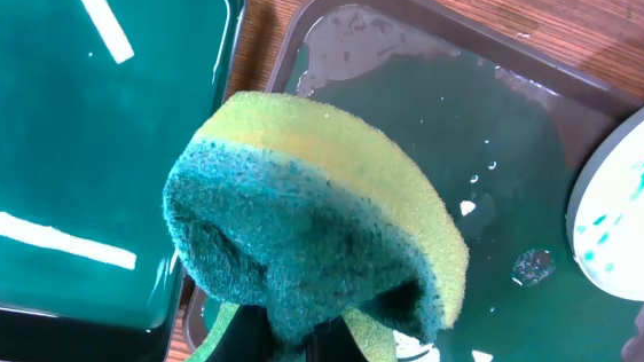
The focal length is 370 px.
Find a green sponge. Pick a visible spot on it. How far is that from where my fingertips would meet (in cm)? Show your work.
Where the fingertips would meet: pixel (287, 298), depth ≈ 9.5 cm
Green sponge: pixel (314, 230), depth ≈ 6.9 cm
Ahead = object depth − fingertip depth = 6.9 − 9.5 = -2.6 cm
Right of the fingertips ≈ 0.5 cm
Down from the fingertips ≈ -2.2 cm
Straight-line distance = √(ahead² + right² + down²) = √((-2.6)² + 0.5² + (-2.2)²) = 3.4 cm
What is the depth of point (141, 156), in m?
0.246
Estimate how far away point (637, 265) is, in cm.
30.4
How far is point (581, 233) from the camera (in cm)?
28.6
